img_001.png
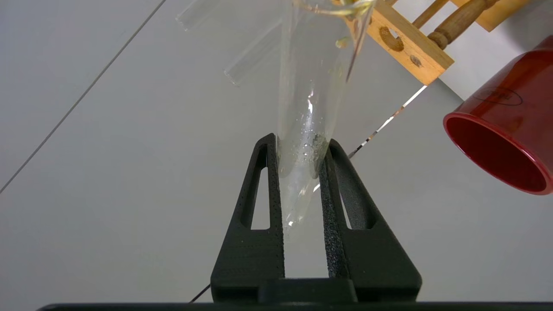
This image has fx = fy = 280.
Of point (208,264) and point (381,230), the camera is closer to point (381,230).
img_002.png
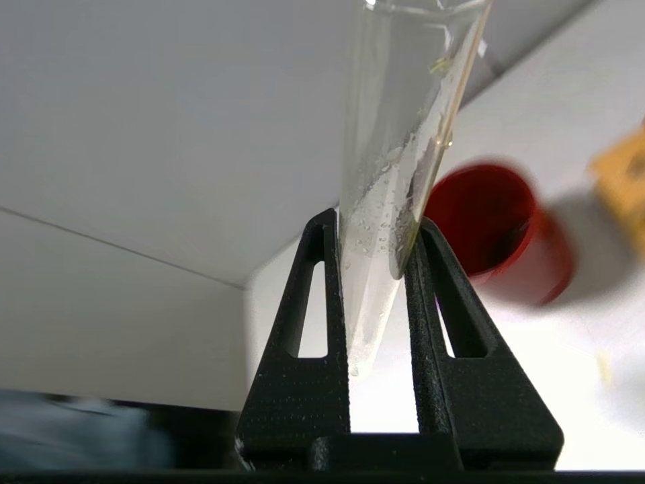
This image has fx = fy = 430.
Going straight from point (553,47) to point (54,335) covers 0.625 meters.
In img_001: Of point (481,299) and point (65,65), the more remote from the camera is point (65,65).
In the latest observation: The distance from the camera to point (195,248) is 0.534 meters.
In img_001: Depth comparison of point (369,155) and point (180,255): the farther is point (180,255).
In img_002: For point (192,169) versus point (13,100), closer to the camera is point (13,100).
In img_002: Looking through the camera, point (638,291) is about 0.265 meters away.
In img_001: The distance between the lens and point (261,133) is 0.430 meters.
